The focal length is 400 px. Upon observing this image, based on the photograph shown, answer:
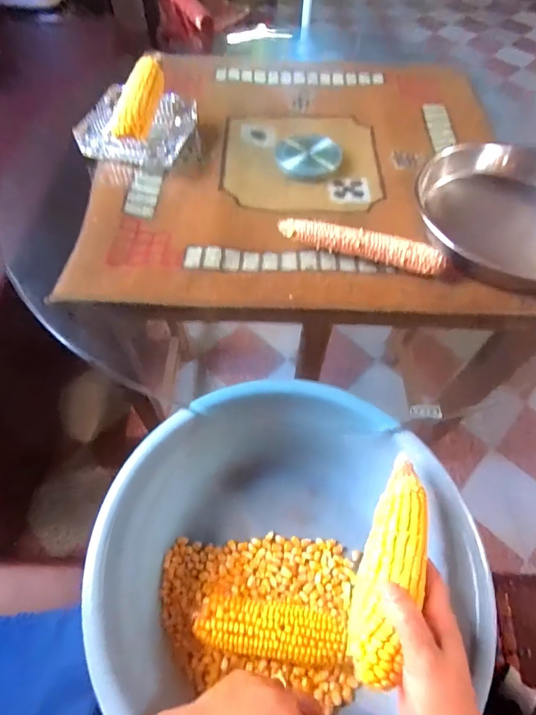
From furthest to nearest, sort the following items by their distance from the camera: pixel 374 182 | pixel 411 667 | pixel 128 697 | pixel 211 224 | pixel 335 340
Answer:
pixel 335 340
pixel 374 182
pixel 211 224
pixel 128 697
pixel 411 667

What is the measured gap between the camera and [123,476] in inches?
15.37

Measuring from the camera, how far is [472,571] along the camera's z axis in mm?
359

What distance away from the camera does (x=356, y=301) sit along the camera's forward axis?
51.2 centimetres

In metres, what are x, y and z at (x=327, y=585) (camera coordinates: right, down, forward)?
(0.065, 0.250, 0.442)

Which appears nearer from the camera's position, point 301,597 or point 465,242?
point 301,597

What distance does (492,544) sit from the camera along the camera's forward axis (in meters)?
0.850

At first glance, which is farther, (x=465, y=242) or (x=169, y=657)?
(x=465, y=242)

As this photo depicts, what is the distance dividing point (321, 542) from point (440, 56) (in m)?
2.466

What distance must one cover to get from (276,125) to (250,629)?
74.6cm

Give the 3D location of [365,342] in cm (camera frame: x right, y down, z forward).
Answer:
(29.6, -4.5, 122.4)

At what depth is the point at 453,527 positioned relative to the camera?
0.382 meters

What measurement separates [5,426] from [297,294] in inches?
24.58

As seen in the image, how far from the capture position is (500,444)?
1094 millimetres

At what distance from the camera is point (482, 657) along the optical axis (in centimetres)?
32.8

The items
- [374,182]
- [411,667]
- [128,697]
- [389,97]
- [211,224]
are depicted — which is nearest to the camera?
[411,667]

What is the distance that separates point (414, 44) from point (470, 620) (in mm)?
2536

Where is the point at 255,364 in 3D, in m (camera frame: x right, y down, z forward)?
(-0.039, 0.021, 1.227)

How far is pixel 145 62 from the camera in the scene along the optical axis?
2.005ft

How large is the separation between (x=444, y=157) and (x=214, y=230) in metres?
0.338

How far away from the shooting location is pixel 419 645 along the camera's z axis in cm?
27.5

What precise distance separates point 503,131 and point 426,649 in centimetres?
211.6

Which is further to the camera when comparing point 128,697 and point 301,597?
point 301,597
